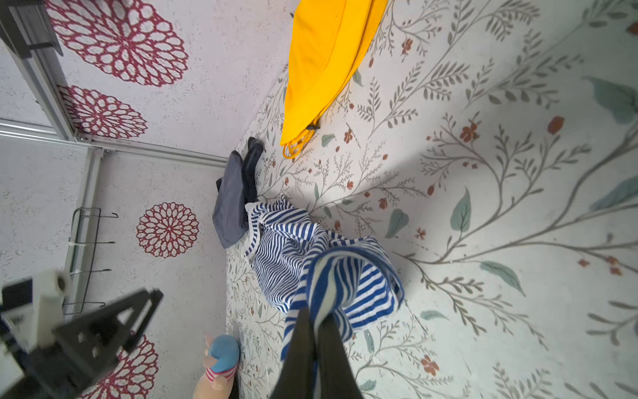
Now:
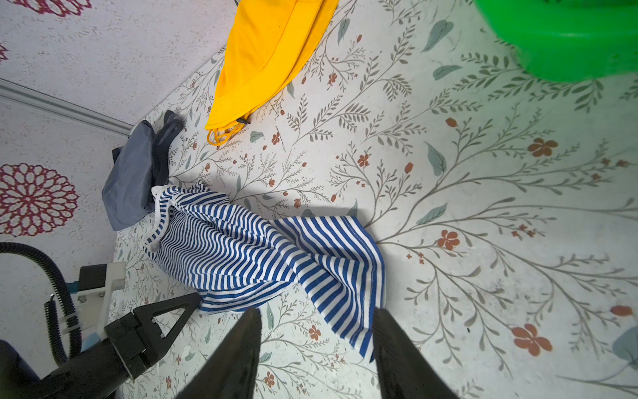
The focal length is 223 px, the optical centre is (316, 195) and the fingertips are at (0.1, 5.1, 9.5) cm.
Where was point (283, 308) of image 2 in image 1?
[383, 329]
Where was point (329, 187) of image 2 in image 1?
[422, 177]
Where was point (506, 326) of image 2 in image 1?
out of view
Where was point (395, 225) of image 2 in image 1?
[545, 216]
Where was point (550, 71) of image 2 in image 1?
out of view
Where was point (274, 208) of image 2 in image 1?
[357, 213]
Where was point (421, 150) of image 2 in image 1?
[578, 91]
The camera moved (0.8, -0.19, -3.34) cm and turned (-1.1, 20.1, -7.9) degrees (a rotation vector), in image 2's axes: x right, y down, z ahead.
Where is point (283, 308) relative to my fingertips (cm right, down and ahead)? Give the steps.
In image 1: (383, 329)
Lens distortion: small
With the camera's turn undone = (383, 329) rotated by (1.1, -20.1, 7.9) degrees = (285, 322)
Shift in y = 322 - 308 = 14 px
Pixels from centre = 322 - 195 = 127 px
Depth = (focal length · move down - pixels from centre · move ahead) / shift = (223 · (-0.19) - 127 · (-3.34)) / 14 = (-42.37 - (-424.18)) / 14 = 381.81 / 14 = 27.3 cm
Right of the camera ≈ -3.9 cm
Down from the camera ≈ 12.9 cm
Offset = (right, down, depth) - fingertips = (-3.9, 12.9, 27.3) - (0.1, 5.1, 9.5) = (-4.0, 7.8, 17.8) cm
If I closed now, would that point be between the fingertips? no
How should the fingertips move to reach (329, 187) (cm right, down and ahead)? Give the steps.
In image 1: (422, 177)
Lens distortion: small
With the camera's turn undone = (422, 177) rotated by (1.1, -20.1, 7.9) degrees = (339, 183)
Shift in x = 339 - 329 = 10 px
Pixels from centre = 339 - 316 = 23 px
Depth = (focal length · move right - pixels from centre · move ahead) / shift = (223 · 0.8 - 23 · (-3.34)) / 10 = (178.4 - (-76.82)) / 10 = 255.22 / 10 = 25.5 cm
Right of the camera = (x - centre x) · depth / focal length = (329 - 316) · 25.5 / 223 = 1.5 cm
Down from the camera = (y - centre y) · depth / focal length = (187 - 195) · 25.5 / 223 = -0.9 cm
Offset = (right, down, depth) - fingertips = (1.5, -0.9, 25.5) - (0.1, 5.1, 9.5) = (1.4, -6.0, 16.0) cm
If I closed now, would that point be between the fingertips? no
